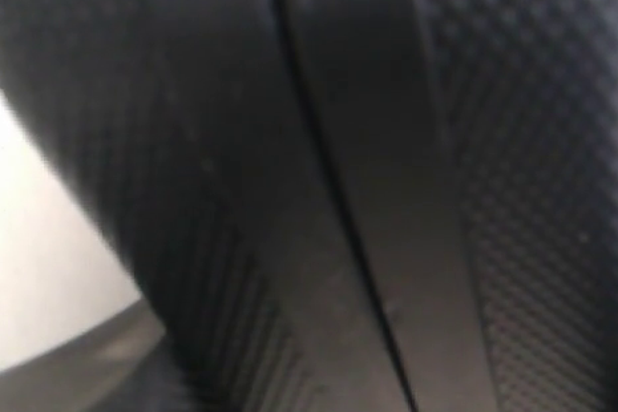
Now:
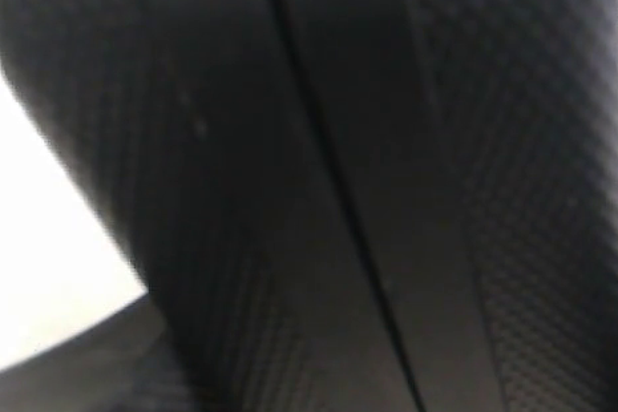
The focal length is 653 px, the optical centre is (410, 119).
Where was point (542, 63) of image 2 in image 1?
moved
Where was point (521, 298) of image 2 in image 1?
moved
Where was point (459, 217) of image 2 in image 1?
moved
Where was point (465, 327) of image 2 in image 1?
moved
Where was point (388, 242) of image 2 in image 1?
moved
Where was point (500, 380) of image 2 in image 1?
on the gripper
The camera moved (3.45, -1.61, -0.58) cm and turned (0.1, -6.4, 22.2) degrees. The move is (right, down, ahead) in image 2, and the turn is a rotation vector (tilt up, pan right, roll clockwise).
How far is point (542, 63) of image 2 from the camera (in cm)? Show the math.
Match in image 1: it moved, so can't triangulate
Estimated depth ~ 5.9 cm
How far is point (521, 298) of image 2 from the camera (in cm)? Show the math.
Match in image 1: it moved, so can't triangulate
Estimated depth ~ 7.4 cm
